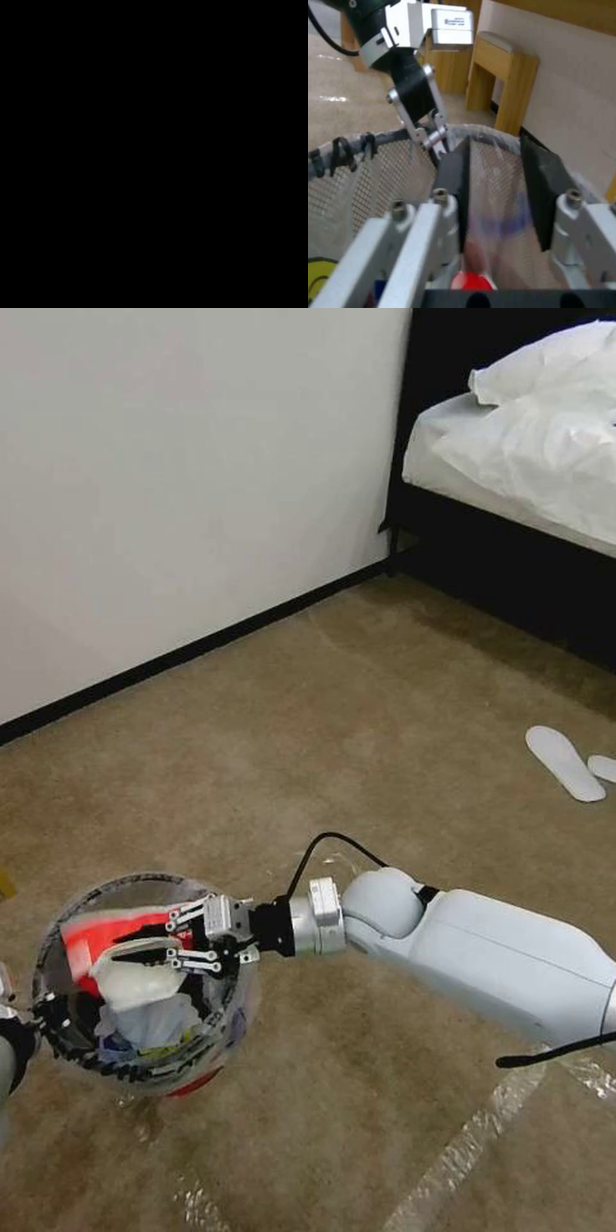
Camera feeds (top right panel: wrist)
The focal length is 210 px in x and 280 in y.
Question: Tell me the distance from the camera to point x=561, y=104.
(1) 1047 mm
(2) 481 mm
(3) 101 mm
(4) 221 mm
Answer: 1

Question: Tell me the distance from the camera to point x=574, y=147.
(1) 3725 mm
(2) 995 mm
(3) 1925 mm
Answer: 2

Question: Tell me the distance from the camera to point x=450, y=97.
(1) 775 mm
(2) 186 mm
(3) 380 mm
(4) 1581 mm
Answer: 4

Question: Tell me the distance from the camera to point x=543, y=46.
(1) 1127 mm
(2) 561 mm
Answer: 1

